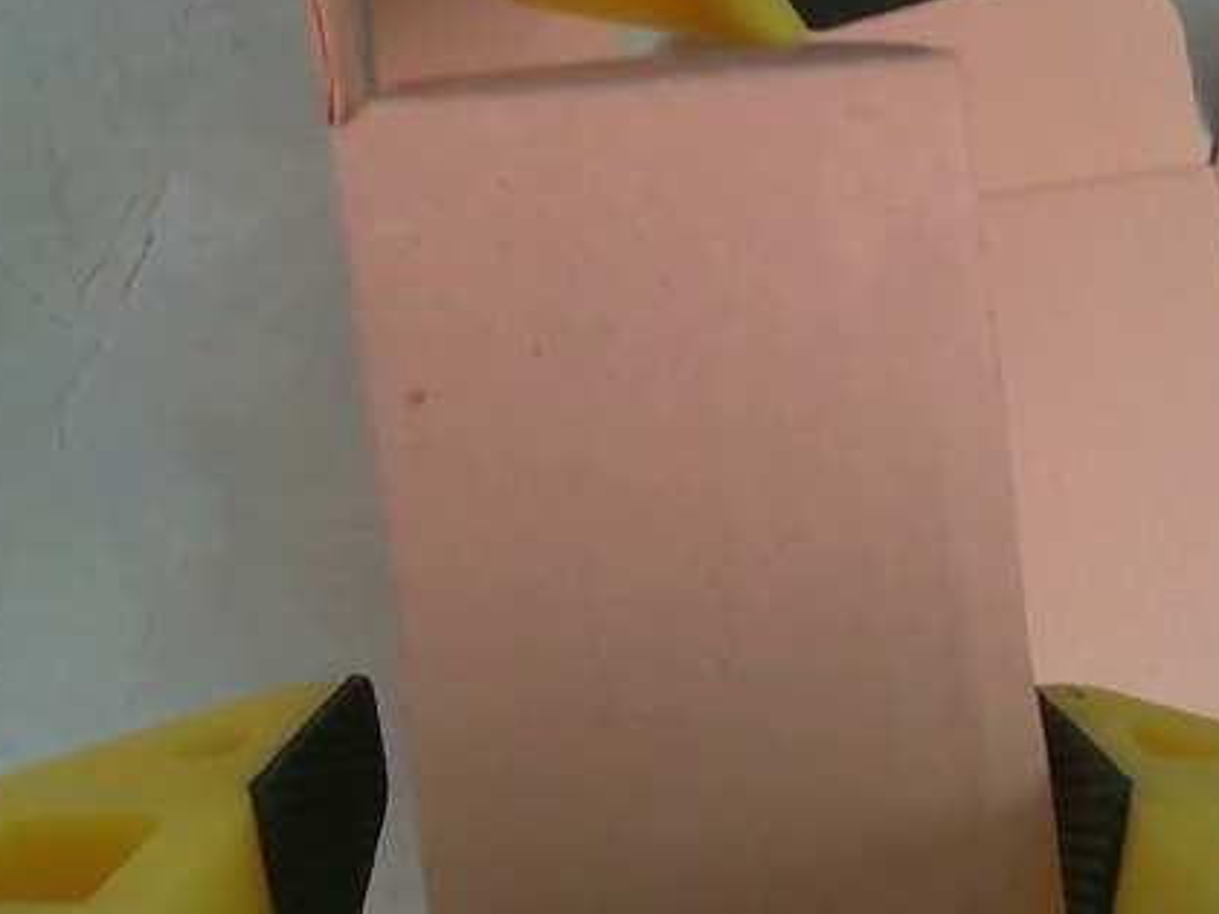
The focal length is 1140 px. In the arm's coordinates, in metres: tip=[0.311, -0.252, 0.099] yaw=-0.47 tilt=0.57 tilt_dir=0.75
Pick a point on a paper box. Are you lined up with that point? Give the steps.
Paper box: pixel (671, 486)
Going straight down, the gripper lands at: (692, 745)
Offset right in the image ≈ -0.006 m
Offset up in the image ≈ 0.023 m
Image right, in the arm's axes = (cos(yaw), sin(yaw)) = (cos(-0.47), sin(-0.47)) = (0.892, -0.453)
Image up, in the arm's axes = (-sin(yaw), cos(yaw)) = (0.453, 0.892)
Move = offset right × image right + offset up × image up = -0.006 × (0.892, -0.453) + 0.023 × (0.453, 0.892) = (0.005, 0.023) m
Target = tip + move = (0.311, -0.252) + (0.005, 0.023) = (0.316, -0.229) m
Length of the move = √(0.005² + 0.023²) = 0.024 m
Lined up (within 0.02 m)? 0.024 ≥ 0.02, so no
